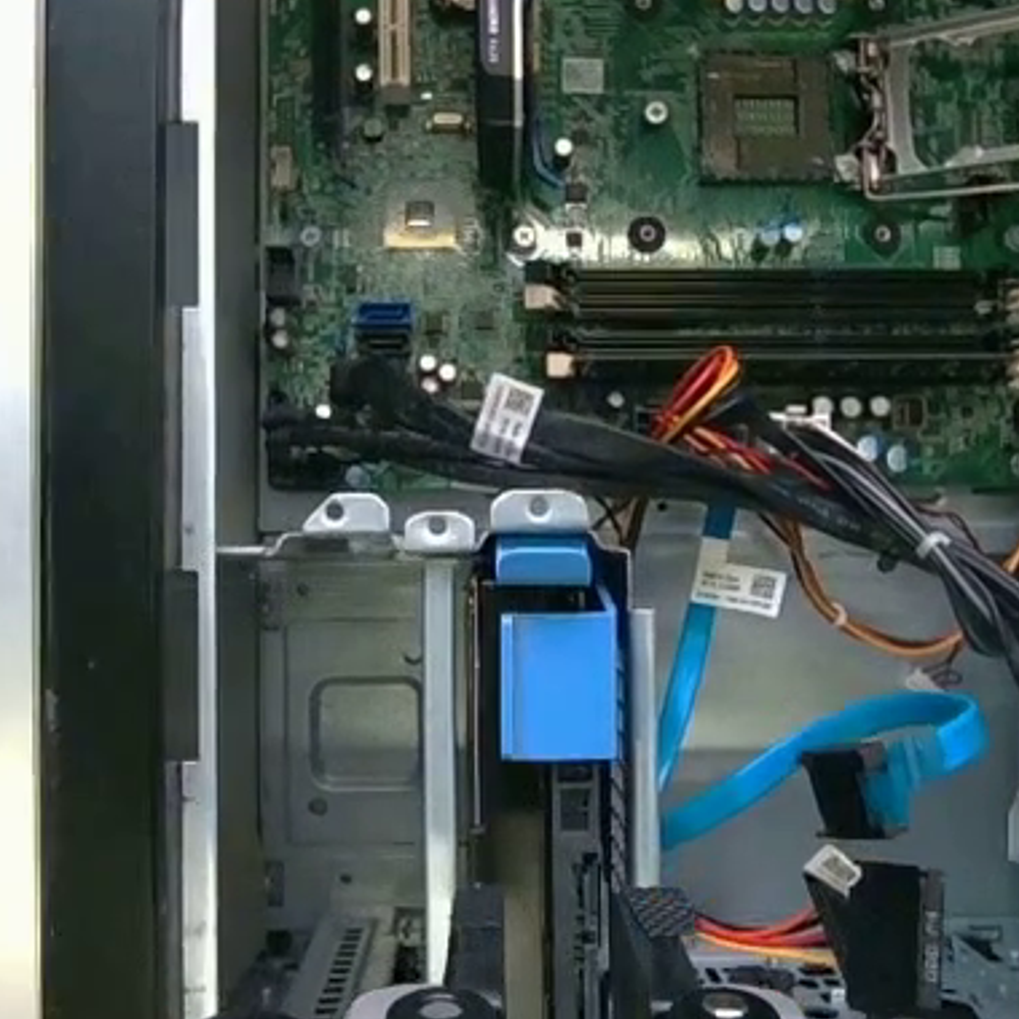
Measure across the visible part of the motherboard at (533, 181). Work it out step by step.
True span ≈ 22.9 cm
Endpoints: (264, 181), (1004, 181)
Span in pixels = 1004 - 264 = 740 px
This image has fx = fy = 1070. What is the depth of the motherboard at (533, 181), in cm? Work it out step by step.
Distance from the camera = focal length * true span / span in pixels = 1070 * 22.9 / 740 = 33.1 cm
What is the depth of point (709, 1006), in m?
0.116
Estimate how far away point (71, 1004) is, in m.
0.170
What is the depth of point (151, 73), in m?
0.175
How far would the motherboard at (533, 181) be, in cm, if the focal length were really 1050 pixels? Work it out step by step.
Distance from the camera = focal length * true span / span in pixels = 1050 * 22.9 / 740 = 32.5 cm
